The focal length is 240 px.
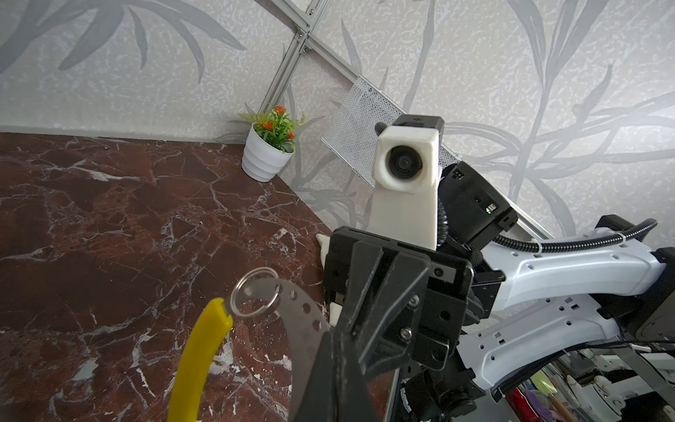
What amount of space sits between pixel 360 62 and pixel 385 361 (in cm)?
72.7

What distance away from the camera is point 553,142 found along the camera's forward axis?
546 mm

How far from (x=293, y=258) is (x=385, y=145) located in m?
0.445

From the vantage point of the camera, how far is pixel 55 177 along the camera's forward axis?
353mm

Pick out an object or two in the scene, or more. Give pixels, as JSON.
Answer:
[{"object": "shared keyring", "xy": [236, 300]}]

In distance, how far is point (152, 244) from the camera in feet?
1.212

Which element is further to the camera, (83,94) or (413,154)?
(83,94)

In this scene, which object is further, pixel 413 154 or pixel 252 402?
pixel 252 402

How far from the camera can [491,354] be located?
1.171 feet

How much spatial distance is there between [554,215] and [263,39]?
0.850 meters

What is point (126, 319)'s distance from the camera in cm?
28.7

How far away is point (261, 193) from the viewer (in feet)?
2.129

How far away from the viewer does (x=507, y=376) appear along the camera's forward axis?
0.350 meters

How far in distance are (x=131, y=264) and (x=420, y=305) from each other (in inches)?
15.31

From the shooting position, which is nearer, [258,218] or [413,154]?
[413,154]

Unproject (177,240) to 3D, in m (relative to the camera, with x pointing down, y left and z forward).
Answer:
(0.048, 0.269, 0.400)

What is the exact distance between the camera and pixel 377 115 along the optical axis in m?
0.639

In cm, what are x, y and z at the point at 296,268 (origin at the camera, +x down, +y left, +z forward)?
(12.2, 8.8, 52.7)
